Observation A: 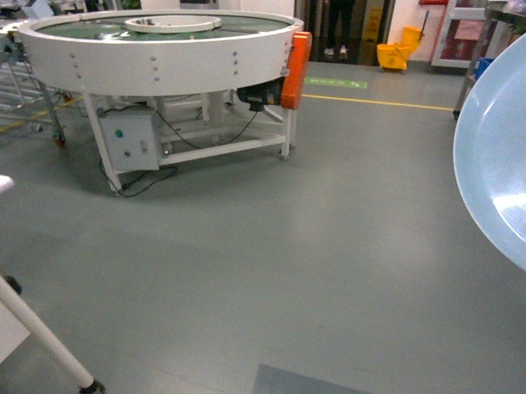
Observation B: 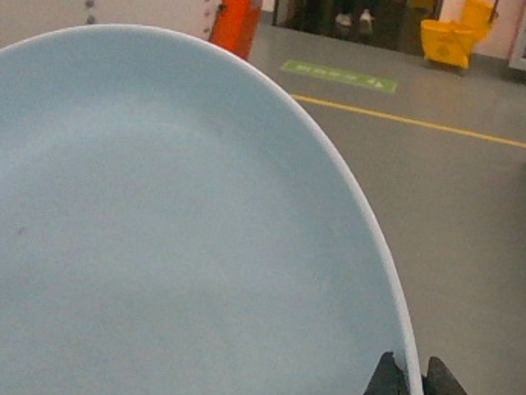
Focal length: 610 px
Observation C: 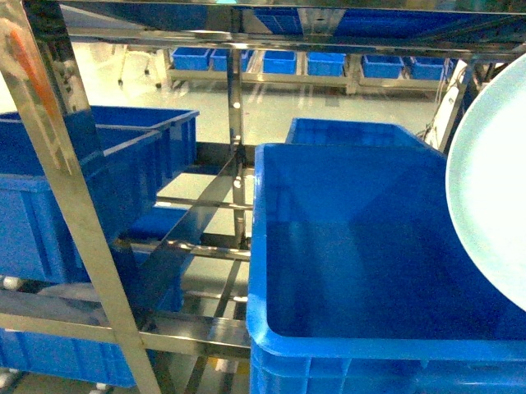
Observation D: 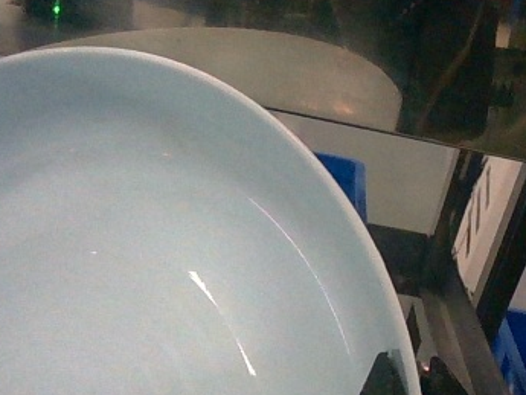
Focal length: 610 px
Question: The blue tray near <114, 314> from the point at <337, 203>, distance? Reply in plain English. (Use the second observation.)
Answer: As the crow flies, the blue tray near <114, 314> to the point at <337, 203> is 0.062 m.

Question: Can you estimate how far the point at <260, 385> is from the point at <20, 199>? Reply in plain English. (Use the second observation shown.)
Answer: Straight-line distance, the point at <20, 199> to the point at <260, 385>: 0.081 m.

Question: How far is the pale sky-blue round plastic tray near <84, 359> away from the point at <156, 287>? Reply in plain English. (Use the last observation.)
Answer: Between the pale sky-blue round plastic tray near <84, 359> and the point at <156, 287>, the distance is 0.021 m.

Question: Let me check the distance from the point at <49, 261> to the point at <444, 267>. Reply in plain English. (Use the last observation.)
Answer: As the crow flies, the point at <49, 261> to the point at <444, 267> is 0.866 m.

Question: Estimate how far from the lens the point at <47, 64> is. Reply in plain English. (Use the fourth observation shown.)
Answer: The distance from the camera to the point at <47, 64> is 0.132 m.

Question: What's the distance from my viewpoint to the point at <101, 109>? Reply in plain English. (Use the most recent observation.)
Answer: Looking through the camera, the point at <101, 109> is about 0.137 m away.

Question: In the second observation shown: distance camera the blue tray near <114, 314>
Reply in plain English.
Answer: Looking through the camera, the blue tray near <114, 314> is about 0.140 m away.

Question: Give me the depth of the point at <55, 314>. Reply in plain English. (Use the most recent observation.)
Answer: The camera sees the point at <55, 314> at a depth of 0.141 m.

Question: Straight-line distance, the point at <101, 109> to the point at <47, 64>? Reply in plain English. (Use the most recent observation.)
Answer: The Euclidean distance from the point at <101, 109> to the point at <47, 64> measures 0.013 m.

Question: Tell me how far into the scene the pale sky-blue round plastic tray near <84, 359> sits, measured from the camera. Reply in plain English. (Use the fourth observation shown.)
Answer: The pale sky-blue round plastic tray near <84, 359> is at a depth of 0.134 m.

